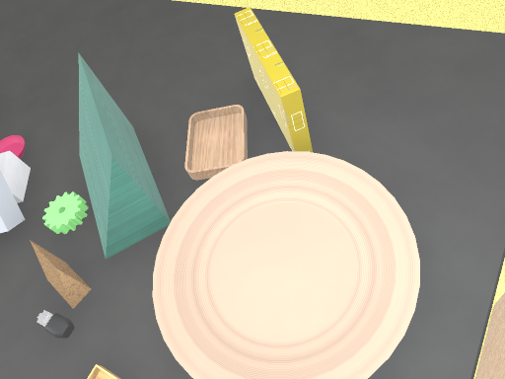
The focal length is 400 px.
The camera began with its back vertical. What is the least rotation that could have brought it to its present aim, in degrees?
54
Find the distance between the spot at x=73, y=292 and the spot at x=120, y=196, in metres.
0.104
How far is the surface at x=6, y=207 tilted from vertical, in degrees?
0
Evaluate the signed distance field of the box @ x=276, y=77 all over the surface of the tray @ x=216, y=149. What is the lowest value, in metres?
0.028
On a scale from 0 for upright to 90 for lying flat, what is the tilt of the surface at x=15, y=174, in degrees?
0
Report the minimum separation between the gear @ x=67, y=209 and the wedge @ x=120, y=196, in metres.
0.004
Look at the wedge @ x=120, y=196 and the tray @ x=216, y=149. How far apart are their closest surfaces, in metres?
0.037
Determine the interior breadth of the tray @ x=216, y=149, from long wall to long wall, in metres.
0.058
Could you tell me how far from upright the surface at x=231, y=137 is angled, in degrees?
90
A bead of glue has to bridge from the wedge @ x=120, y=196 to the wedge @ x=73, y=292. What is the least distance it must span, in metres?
0.028
